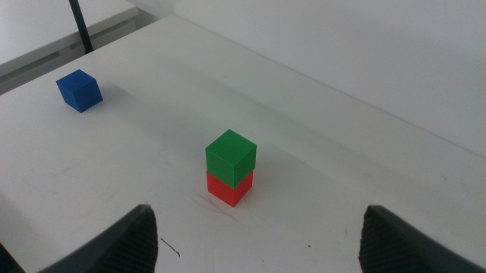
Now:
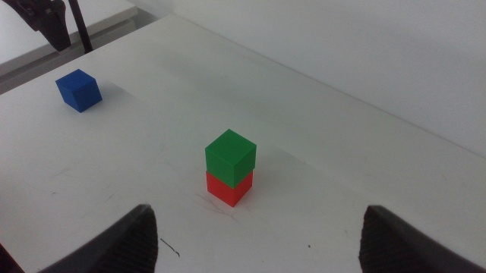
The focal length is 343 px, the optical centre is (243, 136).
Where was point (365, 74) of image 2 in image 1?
[365, 74]
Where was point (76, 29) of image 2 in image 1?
[76, 30]
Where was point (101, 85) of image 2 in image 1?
[101, 85]
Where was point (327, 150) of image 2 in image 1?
[327, 150]
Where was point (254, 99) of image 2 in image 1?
[254, 99]
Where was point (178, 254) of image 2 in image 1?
[178, 254]
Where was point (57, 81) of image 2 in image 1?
[57, 81]
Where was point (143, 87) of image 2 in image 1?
[143, 87]
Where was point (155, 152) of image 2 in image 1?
[155, 152]
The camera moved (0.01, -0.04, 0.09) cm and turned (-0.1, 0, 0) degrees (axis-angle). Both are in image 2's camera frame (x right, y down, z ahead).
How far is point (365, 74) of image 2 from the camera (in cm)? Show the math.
Same point in image 1: (365, 74)
Lens distortion: small
Without the rotation = (365, 74) rotated by (0.1, 0, 0) degrees = (365, 73)
Disparity in y = 73 - 74 = -1 px, too small to triangulate
Estimated depth ≈ 65.7 cm
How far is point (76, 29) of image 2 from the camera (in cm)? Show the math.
Same point in image 1: (76, 30)
Lens distortion: small
Without the rotation = (76, 30) rotated by (0.1, 0, 0) degrees = (76, 29)
Disparity in x = 76 - 76 = 0 px, too small to triangulate
Estimated depth ≈ 82.8 cm
